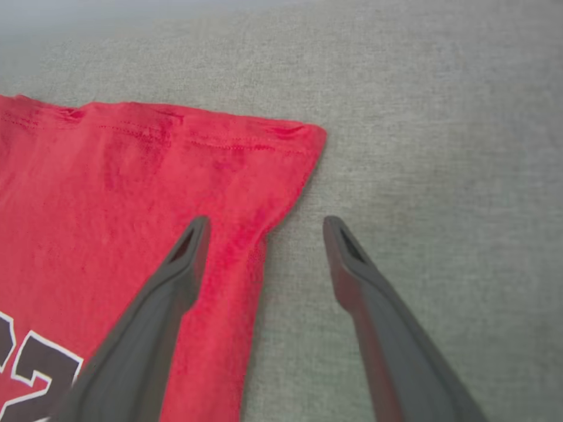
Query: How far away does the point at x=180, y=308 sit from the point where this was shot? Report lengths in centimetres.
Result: 7.8 centimetres
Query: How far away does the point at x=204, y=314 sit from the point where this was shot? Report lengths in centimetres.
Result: 15.0 centimetres
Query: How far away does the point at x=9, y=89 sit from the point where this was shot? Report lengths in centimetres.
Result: 23.1 centimetres
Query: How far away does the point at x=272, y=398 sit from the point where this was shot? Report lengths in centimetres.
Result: 13.7 centimetres
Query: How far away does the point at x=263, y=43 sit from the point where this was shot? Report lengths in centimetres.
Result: 19.8 centimetres
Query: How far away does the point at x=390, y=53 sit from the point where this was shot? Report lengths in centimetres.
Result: 18.0 centimetres
